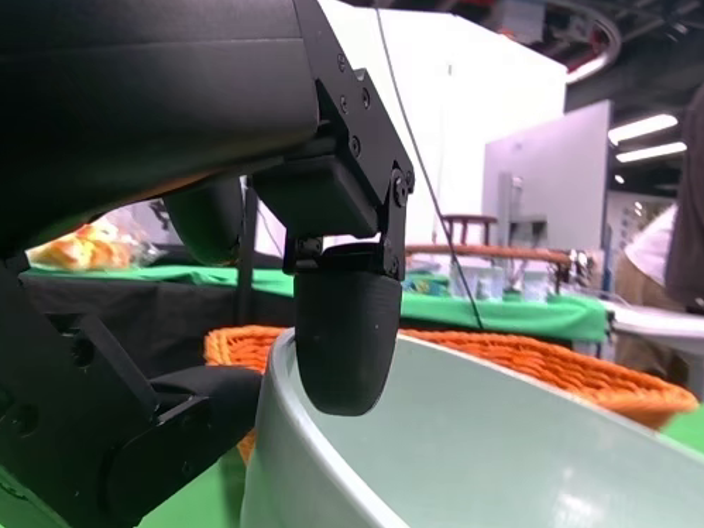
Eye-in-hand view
Query: the depth at the point at column 244, row 360?
Result: 409mm.
Query: quick check: the point at column 212, row 285 or the point at column 684, row 82 closer to cam?
Result: The point at column 212, row 285.
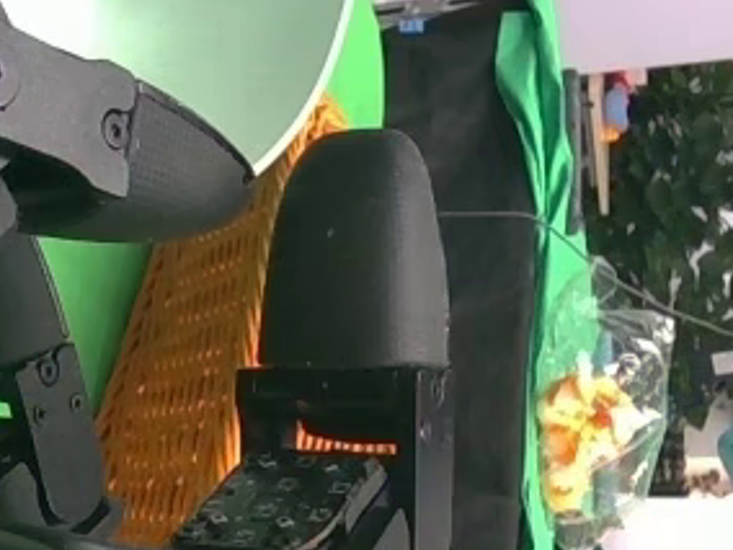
Query: the depth at the point at column 672, row 287?
Result: 4352mm.
Query: quick check: the point at column 463, row 535 or the point at column 225, row 318 closer to cam?
Result: The point at column 225, row 318.
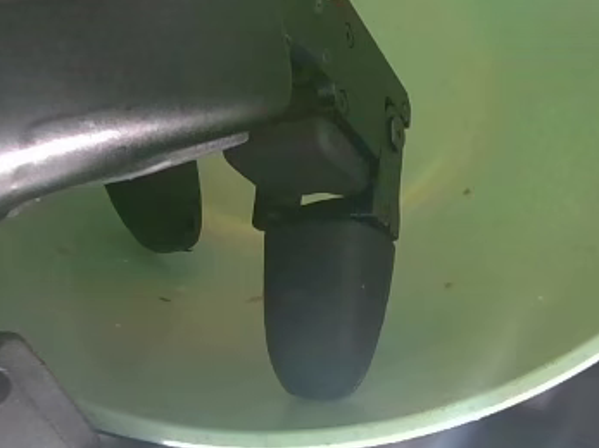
Query: the depth at the point at column 344, row 212?
Result: 130mm.
Query: quick check: the point at column 598, row 388 or the point at column 335, row 342 closer to cam?
Result: The point at column 335, row 342.
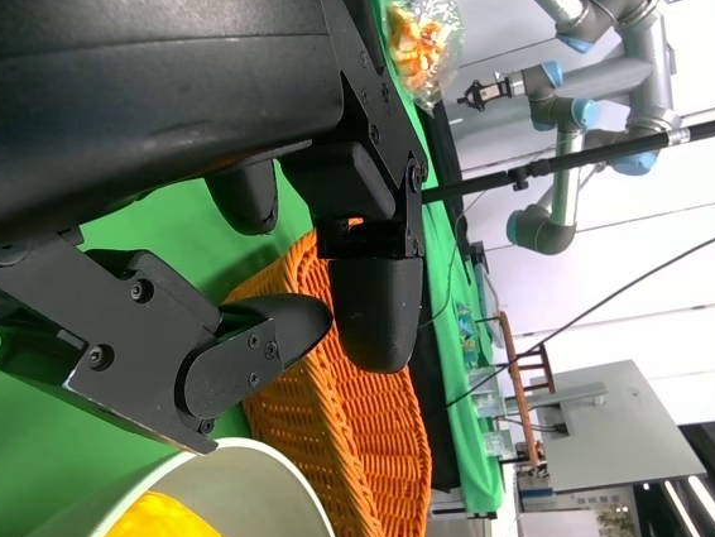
Query: the depth at the point at column 267, row 351?
Result: 127mm.
Query: quick check: the point at column 348, row 394 or the point at column 106, row 116 closer to cam?
Result: The point at column 106, row 116.
